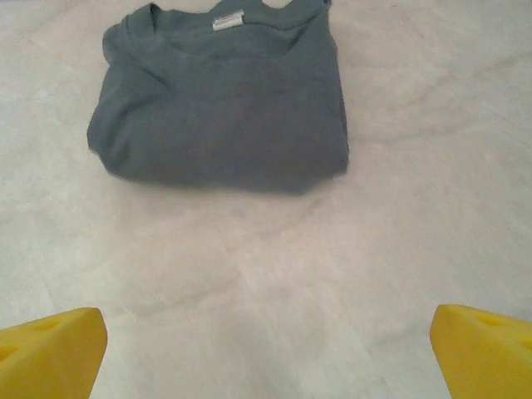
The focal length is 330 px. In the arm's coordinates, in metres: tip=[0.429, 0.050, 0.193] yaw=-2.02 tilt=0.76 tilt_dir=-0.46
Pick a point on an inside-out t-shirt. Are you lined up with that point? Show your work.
Inside-out t-shirt: pixel (220, 108)
Going straight down, the gripper lands at: (265, 309)
Error right in the picture ~ -0.033 m
Error up in the picture ~ 0.149 m
Picture right, in the arm's axes = (cos(yaw), sin(yaw)) = (cos(-2.02), sin(-2.02)) = (-0.434, -0.901)
Picture up, in the arm's axes = (-sin(yaw), cos(yaw)) = (0.901, -0.434)
Move = error right * picture right + error up * picture up = -0.033 * (-0.434, -0.901) + 0.149 * (0.901, -0.434) = (0.149, -0.035) m
New position = tip + move = (0.429, 0.050) + (0.149, -0.035) = (0.578, 0.015) m
Distance to move = sqrt(0.149**2 + (-0.035)**2) = 0.153 m
Lined up (within 0.02 m)? 0.153 >= 0.02, so no
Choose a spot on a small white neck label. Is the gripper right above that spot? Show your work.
Small white neck label: pixel (226, 20)
Going straight down, the gripper lands at: (265, 309)
Error right in the picture ~ -0.031 m
Error up in the picture ~ 0.233 m
Picture right, in the arm's axes = (cos(yaw), sin(yaw)) = (cos(-2.02), sin(-2.02)) = (-0.434, -0.901)
Picture up, in the arm's axes = (-sin(yaw), cos(yaw)) = (0.901, -0.434)
Move = error right * picture right + error up * picture up = -0.031 * (-0.434, -0.901) + 0.233 * (0.901, -0.434) = (0.223, -0.073) m
New position = tip + move = (0.429, 0.050) + (0.223, -0.073) = (0.652, -0.023) m
Distance to move = sqrt(0.223**2 + (-0.073)**2) = 0.235 m
Lined up (within 0.02 m)? 0.235 >= 0.02, so no
